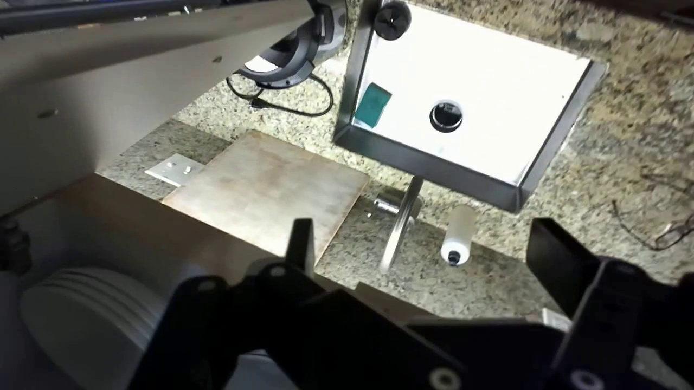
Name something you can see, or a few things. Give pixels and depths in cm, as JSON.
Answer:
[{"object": "faucet", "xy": [401, 227], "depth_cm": 73.9}]

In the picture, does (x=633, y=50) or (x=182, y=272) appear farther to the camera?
(x=633, y=50)

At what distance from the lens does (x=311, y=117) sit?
42.57 inches

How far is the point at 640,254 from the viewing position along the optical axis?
0.945 metres

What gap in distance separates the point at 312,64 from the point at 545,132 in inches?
25.31

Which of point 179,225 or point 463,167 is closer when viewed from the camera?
point 179,225

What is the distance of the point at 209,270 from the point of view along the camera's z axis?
44.2 cm

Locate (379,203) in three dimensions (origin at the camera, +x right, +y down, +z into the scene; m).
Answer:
(0.079, 0.020, 1.053)

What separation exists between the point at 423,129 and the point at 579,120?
411 millimetres

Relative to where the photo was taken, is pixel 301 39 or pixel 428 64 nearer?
pixel 301 39

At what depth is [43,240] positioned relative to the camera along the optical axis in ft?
1.612

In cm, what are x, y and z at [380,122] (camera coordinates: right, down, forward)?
(9.2, -22.0, 118.1)

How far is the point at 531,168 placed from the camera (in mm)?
1072

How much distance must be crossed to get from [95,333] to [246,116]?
79.6cm

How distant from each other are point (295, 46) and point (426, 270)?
0.588 meters

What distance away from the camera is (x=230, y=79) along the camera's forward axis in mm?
1114

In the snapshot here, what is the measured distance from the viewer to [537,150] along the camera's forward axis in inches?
41.88

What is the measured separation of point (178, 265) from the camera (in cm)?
45.1
